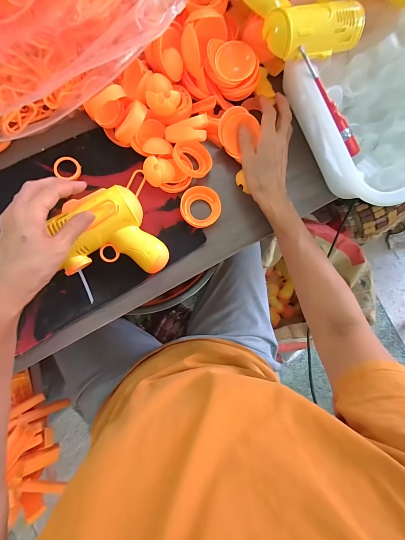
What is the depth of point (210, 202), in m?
0.360
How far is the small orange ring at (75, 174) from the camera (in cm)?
35.7
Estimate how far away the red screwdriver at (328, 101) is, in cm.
33.2
